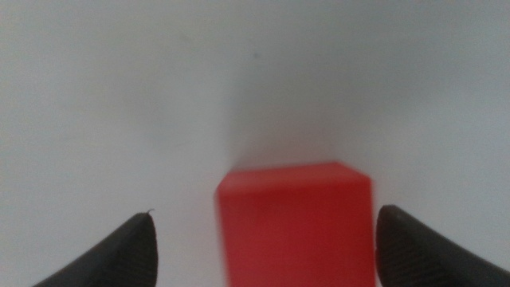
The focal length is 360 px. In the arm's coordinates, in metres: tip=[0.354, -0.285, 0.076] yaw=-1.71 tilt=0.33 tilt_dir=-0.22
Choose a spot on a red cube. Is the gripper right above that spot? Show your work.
Red cube: pixel (296, 210)
Spot straight below the gripper: (267, 216)
Error right in the image ≈ 0.012 m
Error up in the image ≈ 0.002 m
Image right, in the arm's axes = (cos(yaw), sin(yaw)) = (cos(-1.71), sin(-1.71)) = (-0.139, -0.990)
Image up, in the arm's axes = (-sin(yaw), cos(yaw)) = (0.990, -0.139)
Move = error right * image right + error up * image up = 0.012 * (-0.139, -0.990) + 0.002 * (0.990, -0.139) = (0.000, -0.012) m
Goal = tip + move = (0.354, -0.285) + (0.000, -0.012) = (0.354, -0.297) m
Length of the move = sqrt(0.000^2 + (-0.012)^2) = 0.012 m
Lined up (within 0.02 m)? 0.012 < 0.02, so yes
